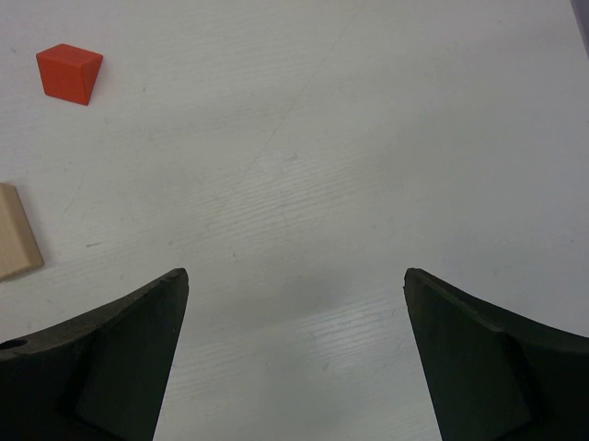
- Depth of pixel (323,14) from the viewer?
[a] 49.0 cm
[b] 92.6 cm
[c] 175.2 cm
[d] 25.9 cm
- d
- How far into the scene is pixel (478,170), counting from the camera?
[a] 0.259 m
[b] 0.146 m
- a
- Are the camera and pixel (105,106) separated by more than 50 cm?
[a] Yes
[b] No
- b
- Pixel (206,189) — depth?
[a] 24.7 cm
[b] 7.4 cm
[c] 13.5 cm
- a
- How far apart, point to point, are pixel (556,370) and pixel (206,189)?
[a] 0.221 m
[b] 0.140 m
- a
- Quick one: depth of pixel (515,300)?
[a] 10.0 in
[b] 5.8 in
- a
